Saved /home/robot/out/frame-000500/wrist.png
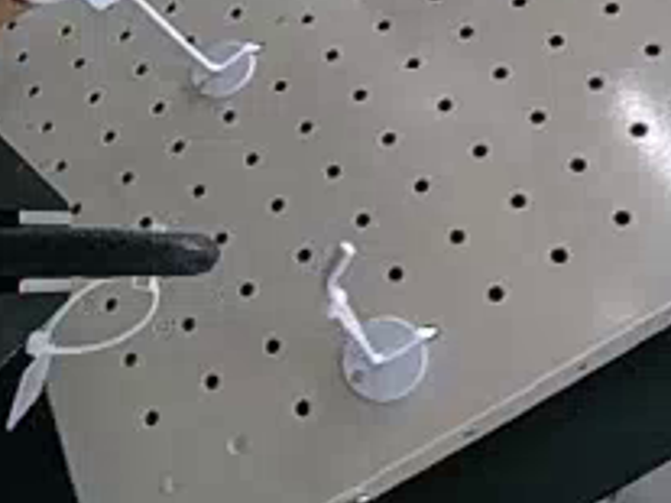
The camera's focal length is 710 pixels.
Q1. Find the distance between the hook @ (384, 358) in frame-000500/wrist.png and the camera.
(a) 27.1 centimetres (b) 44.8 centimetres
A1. a

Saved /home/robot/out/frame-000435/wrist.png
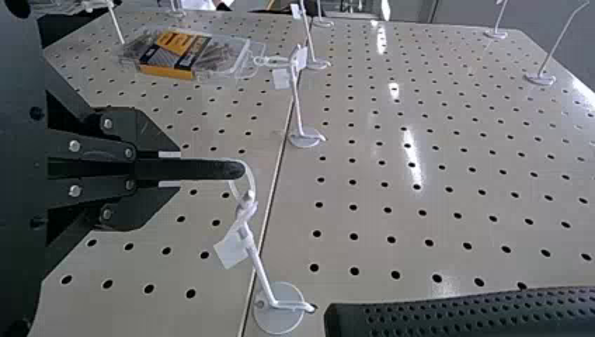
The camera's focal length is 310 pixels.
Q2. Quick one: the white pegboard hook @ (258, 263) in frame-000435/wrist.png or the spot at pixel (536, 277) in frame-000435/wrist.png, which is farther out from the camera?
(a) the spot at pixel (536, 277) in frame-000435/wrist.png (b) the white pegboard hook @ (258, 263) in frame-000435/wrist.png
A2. a

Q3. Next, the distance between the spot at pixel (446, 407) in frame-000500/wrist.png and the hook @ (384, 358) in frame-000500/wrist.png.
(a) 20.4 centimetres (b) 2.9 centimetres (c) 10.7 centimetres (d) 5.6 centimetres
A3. b

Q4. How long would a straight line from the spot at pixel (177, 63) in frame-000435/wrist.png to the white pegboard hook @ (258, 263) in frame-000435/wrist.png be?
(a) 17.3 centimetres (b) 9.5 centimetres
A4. a

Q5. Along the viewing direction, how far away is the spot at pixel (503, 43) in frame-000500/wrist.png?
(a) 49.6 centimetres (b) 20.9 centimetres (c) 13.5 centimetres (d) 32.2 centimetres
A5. d

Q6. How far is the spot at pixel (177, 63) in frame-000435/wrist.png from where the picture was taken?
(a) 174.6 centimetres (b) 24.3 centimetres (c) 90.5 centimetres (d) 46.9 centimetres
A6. b

